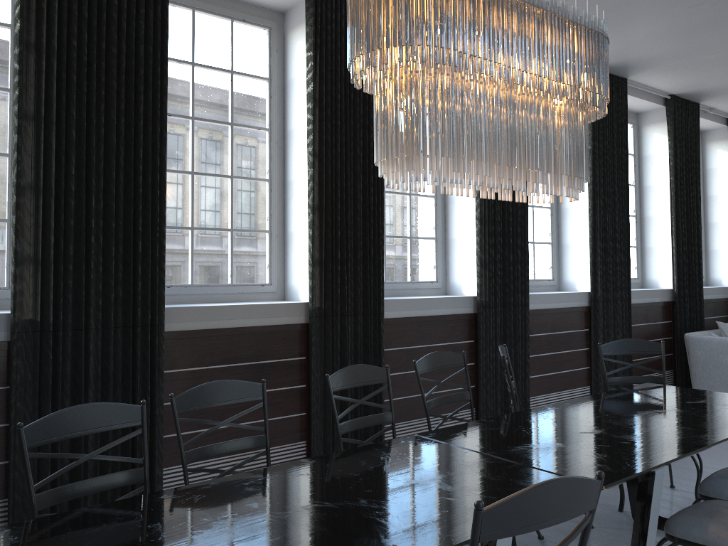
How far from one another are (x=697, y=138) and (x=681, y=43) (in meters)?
2.16

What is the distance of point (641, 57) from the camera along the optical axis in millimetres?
5638

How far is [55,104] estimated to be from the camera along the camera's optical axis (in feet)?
10.2

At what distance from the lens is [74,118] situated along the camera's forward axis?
10.2 ft

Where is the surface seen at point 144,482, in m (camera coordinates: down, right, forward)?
(0.80, -0.75, 2.16)

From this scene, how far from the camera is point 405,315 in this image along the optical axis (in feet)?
14.7

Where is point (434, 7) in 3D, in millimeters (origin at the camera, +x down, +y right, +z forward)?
(-750, 219, 1967)

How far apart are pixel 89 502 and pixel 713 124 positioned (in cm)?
777

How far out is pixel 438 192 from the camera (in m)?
5.18

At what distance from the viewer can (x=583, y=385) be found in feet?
18.8

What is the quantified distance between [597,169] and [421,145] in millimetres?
4035

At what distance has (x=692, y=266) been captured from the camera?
689 centimetres

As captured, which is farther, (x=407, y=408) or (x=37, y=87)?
(x=407, y=408)

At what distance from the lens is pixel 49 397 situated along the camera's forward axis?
298 cm

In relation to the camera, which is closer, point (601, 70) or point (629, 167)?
point (601, 70)

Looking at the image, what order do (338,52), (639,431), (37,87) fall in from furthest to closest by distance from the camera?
(338,52) > (37,87) > (639,431)

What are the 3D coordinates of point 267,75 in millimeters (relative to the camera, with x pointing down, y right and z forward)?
(-1172, -654, 4274)

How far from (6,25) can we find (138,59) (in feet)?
2.36

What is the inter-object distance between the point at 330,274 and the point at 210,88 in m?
1.42

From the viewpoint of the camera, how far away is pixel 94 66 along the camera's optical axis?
125 inches

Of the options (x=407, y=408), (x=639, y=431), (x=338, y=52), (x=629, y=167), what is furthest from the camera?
(x=629, y=167)

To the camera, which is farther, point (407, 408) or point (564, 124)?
point (407, 408)

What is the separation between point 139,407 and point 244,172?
2.21 m
